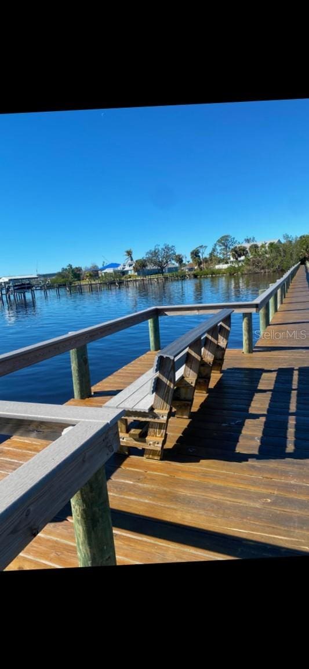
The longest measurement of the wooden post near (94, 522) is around 79.0 cm.
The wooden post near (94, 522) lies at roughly 240.2 cm from the camera.
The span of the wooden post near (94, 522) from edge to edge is 20.9 cm.
